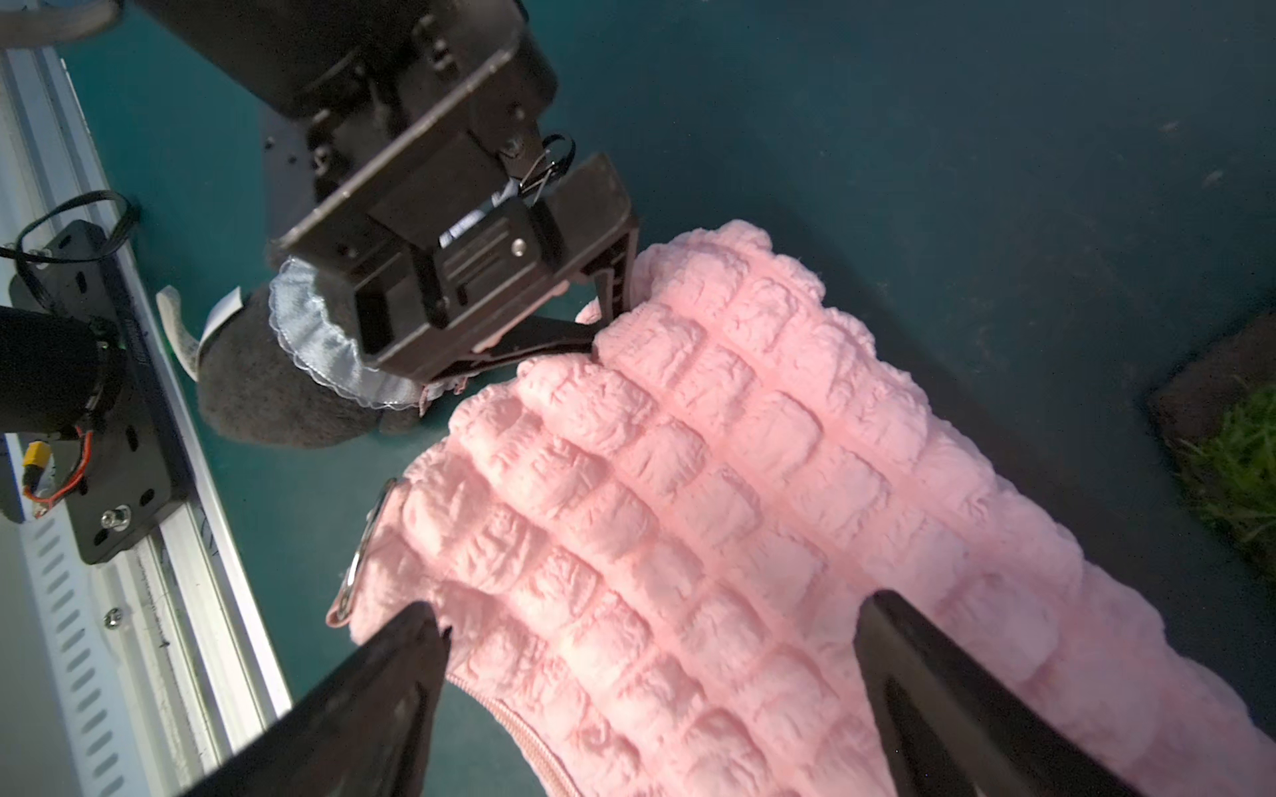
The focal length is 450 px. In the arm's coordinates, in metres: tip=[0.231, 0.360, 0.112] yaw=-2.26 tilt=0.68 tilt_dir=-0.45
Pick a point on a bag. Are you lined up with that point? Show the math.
Bag: at (691, 518)
Spot straight below the gripper: (664, 591)
Gap right in the picture ≈ 0.008 m
Gap up in the picture ≈ 0.020 m
Picture right, in the arm's axes = (cos(yaw), sin(yaw)) = (cos(-2.26), sin(-2.26)) = (-0.636, -0.772)
Picture up, in the arm's axes = (-sin(yaw), cos(yaw)) = (0.772, -0.636)
Move = gap right * picture right + gap up * picture up = 0.008 * (-0.636, -0.772) + 0.020 * (0.772, -0.636) = (0.010, -0.019) m
Goal = tip + move = (0.231, 0.360) + (0.010, -0.019) = (0.241, 0.341) m
Length of the move = sqrt(0.010^2 + (-0.019)^2) = 0.021 m
Lined up (within 0.02 m)? 0.021 >= 0.02, so no
